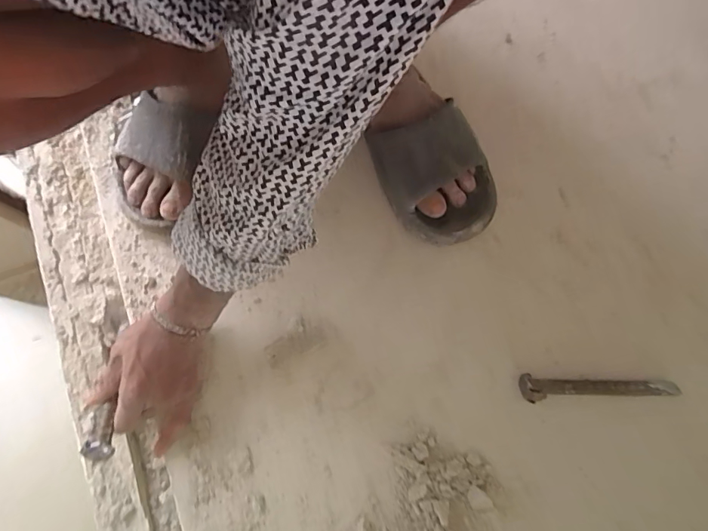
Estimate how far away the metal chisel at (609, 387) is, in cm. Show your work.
Opposite edges: (519, 387), (679, 388)
Actual span ~ 16.7 cm
Span in the image = sqrt((679 - 519)**2 + (388 - 387)**2) = 160 px
Focal length ~ 450 px
Depth = focal length * actual span / span in the image = 450 * 16.7 / 160 = 47.0 cm
